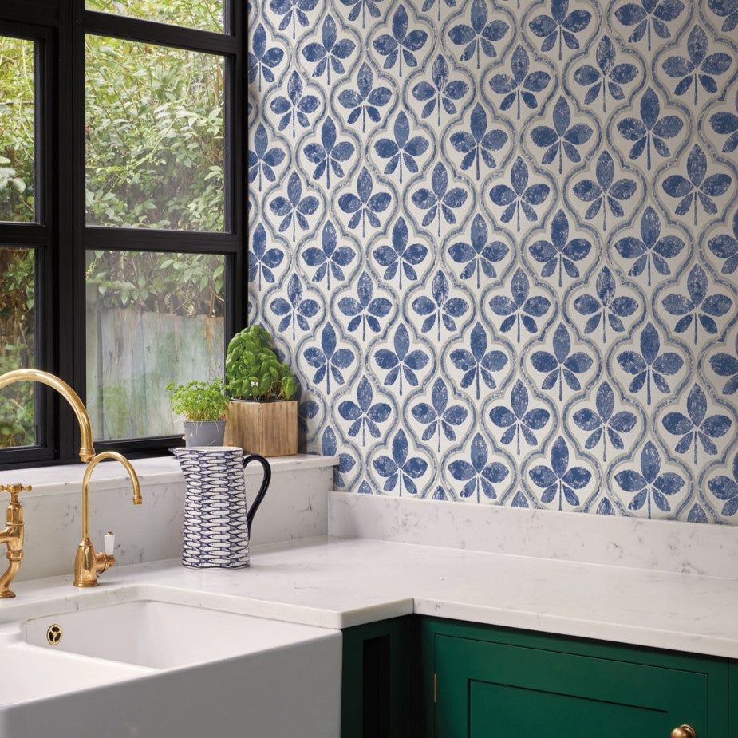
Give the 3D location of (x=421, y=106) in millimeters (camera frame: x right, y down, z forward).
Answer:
(125, -623, 2857)

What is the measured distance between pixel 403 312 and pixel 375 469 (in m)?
0.39

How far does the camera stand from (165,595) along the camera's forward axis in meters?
2.36

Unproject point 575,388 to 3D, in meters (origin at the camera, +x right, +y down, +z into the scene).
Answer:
(0.45, 0.04, 2.64)

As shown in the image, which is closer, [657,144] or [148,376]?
[657,144]

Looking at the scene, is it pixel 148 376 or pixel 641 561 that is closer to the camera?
pixel 641 561

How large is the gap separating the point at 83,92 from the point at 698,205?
145cm

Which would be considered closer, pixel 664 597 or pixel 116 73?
pixel 664 597

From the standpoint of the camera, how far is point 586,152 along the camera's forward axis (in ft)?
8.57

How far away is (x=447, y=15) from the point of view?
281 cm

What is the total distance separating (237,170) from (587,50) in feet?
3.37

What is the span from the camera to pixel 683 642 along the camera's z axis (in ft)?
6.38

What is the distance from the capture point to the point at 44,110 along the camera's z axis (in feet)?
9.23

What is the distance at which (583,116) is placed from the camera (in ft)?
8.57

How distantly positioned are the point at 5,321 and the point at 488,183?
1152mm

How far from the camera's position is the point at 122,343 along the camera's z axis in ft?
9.73

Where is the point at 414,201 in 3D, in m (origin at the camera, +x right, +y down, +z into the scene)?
(0.11, -0.40, 2.88)

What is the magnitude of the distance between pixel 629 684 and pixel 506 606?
257 millimetres

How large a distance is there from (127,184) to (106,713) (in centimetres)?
157

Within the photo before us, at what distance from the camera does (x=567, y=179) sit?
104 inches

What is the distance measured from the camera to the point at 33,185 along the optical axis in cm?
281
